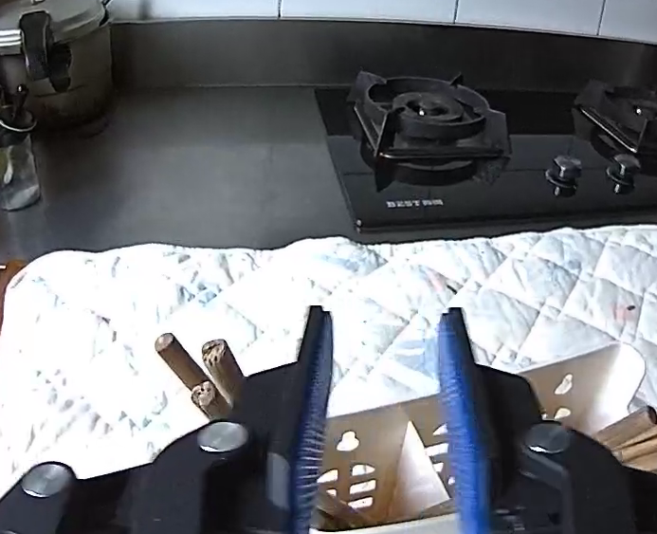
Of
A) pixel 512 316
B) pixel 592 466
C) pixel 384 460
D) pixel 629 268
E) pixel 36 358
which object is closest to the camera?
pixel 592 466

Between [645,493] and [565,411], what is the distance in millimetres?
259

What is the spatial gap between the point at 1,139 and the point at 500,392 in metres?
0.67

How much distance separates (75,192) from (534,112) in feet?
2.55

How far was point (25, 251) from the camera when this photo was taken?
587mm

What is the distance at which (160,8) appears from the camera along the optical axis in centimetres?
91.8

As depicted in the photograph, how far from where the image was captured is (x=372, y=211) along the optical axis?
0.70 metres

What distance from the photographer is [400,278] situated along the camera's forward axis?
1.823ft

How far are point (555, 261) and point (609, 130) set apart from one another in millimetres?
466

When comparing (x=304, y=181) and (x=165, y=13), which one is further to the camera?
(x=165, y=13)

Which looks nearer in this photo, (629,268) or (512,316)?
(512,316)

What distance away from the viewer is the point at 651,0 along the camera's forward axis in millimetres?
1012

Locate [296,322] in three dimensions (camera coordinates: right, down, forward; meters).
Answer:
(-0.028, 0.049, 0.506)

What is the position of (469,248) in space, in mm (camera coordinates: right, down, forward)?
(146, -17, 598)

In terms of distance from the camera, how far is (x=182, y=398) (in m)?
0.43

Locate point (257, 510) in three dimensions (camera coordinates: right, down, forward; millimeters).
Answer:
(-11, 36, 80)

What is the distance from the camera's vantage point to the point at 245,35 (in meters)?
0.95

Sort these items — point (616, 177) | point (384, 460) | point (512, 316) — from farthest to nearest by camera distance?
point (616, 177) > point (512, 316) > point (384, 460)

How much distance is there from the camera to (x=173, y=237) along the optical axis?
62.9 cm

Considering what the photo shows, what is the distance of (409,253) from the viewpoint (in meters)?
0.59

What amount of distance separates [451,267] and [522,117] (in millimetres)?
518

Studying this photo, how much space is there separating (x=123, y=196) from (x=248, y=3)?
0.46 m

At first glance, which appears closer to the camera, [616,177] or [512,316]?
[512,316]
